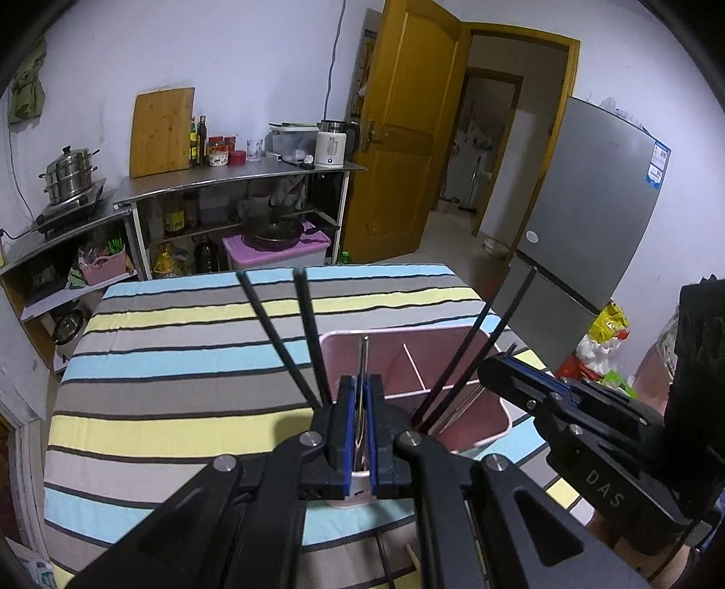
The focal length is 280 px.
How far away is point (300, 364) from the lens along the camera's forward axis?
0.327m

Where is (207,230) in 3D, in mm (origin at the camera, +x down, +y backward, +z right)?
(-413, -1233, -772)

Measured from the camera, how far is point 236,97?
1.012m

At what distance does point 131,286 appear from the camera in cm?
39.8

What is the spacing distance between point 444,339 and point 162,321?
15.11 inches

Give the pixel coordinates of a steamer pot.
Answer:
(70, 174)

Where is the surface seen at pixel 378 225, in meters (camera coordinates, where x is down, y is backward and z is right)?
(-0.563, -1.771, 0.128)

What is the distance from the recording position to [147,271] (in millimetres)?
898

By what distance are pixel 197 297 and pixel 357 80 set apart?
1.720 meters

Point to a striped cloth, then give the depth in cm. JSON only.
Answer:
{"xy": [181, 340], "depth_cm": 32.2}

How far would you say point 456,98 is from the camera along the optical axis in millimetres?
1435

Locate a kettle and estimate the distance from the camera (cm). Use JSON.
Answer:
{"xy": [330, 142], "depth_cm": 110.5}

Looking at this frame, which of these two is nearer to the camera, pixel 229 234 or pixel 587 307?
pixel 587 307

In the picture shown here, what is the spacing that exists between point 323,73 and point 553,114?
2140mm

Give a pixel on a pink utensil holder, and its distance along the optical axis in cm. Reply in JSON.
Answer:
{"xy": [493, 421], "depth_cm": 20.5}

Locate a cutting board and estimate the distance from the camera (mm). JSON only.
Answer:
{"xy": [161, 132], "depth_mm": 854}

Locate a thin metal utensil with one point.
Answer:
[363,362]

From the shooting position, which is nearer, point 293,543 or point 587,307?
point 293,543

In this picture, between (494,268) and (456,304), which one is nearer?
(456,304)

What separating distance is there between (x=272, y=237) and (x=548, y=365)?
4.726ft

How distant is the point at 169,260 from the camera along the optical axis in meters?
1.150

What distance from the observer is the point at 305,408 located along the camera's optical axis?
29.0cm

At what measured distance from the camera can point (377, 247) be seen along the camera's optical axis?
75.16 inches
